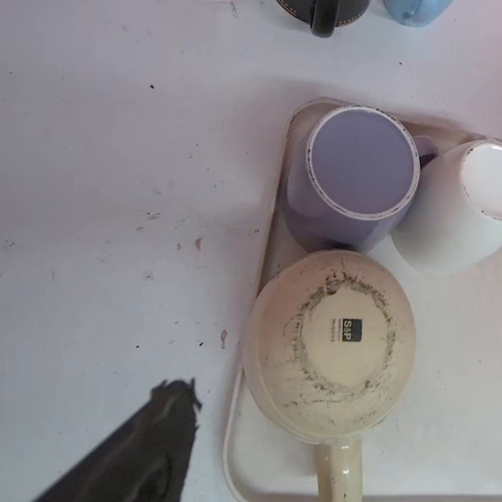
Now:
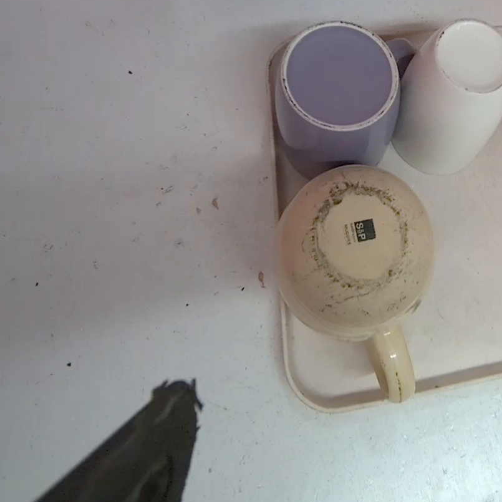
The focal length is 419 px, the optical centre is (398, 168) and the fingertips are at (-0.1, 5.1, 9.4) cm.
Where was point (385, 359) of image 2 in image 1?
[336, 474]
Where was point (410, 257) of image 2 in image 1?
[390, 370]
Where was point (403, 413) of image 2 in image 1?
out of view
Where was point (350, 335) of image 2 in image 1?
[306, 437]
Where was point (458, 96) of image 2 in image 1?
[471, 213]
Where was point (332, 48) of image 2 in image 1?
[363, 135]
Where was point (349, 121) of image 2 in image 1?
[361, 209]
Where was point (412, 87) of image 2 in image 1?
[427, 187]
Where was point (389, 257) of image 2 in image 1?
[370, 366]
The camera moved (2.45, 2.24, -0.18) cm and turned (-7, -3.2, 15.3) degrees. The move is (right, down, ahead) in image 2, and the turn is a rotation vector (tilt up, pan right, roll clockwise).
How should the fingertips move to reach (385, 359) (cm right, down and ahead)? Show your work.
Match in image 1: (336, 474)
Lens distortion: small, but non-square pixels can throw off triangulation
Depth ~ 23.7 cm
Right of the camera ~ -0.7 cm
Down from the camera ~ 10.1 cm
From the fingertips = (right, down, depth) - fingertips = (-0.7, 10.1, 23.7) - (-0.1, 5.1, 9.4) = (-0.6, 5.0, 14.3) cm
Between the fingers? no
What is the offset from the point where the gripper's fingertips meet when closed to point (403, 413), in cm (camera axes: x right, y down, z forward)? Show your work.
Match in image 1: out of view, so can't triangulate
Depth ~ 28.9 cm
Right of the camera ~ 0.3 cm
Down from the camera ~ 15.8 cm
From the fingertips = (right, down, depth) - fingertips = (0.3, 15.8, 28.9) - (-0.1, 5.1, 9.4) = (0.4, 10.7, 19.5) cm
Between the fingers? no
